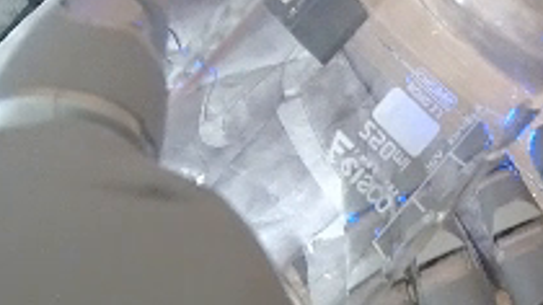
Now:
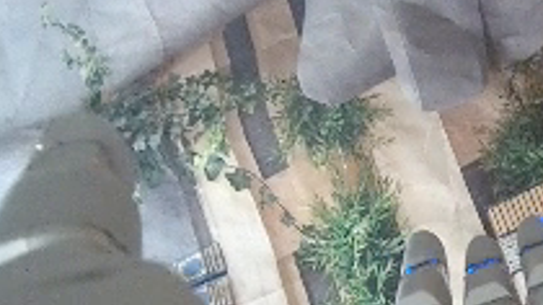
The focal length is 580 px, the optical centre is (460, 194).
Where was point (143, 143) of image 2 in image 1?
out of view
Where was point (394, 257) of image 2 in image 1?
out of view
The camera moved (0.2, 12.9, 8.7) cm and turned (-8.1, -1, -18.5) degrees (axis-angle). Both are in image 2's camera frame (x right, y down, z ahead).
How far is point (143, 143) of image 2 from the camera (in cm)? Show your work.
Same point in image 1: out of view, so can't triangulate
Depth by eye: about 60.0 cm
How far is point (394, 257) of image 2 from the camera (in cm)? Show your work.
Same point in image 1: out of view, so can't triangulate
Depth by eye: about 54.9 cm
